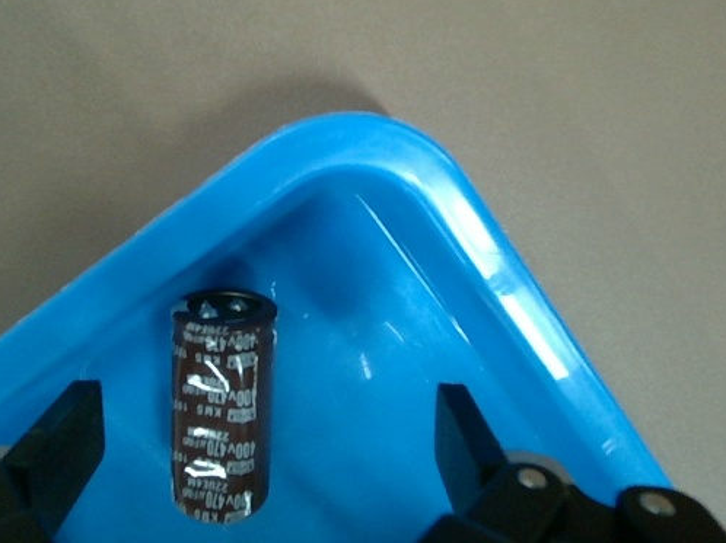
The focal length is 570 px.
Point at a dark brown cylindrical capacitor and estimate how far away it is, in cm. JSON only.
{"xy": [223, 332], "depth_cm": 14.8}
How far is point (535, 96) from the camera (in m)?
0.170
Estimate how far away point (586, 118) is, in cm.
17.3
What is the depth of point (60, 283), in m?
0.173
